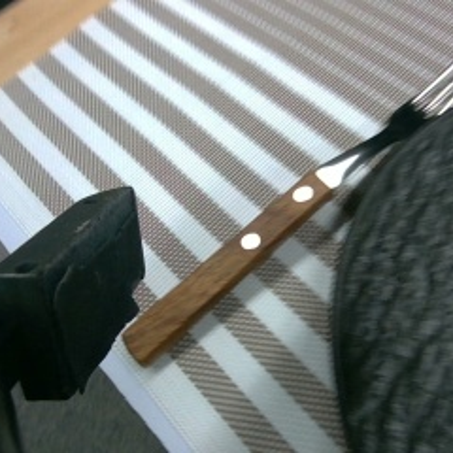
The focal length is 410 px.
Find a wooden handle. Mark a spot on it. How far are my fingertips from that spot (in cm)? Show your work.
Where the fingertips would meet: pixel (316, 249), depth ≈ 11.2 cm
Wooden handle: pixel (161, 325), depth ≈ 15.3 cm
Ahead = object depth − fingertip depth = 15.3 − 11.2 = 4.1 cm
Right of the fingertips ≈ -5.4 cm
Down from the fingertips ≈ 3.1 cm
Distance = √(ahead² + right² + down²) = √(4.1² + (-5.4)² + 3.1²) = 7.5 cm
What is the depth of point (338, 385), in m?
0.130
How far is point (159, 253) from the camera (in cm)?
17.5
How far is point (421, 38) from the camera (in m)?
0.207
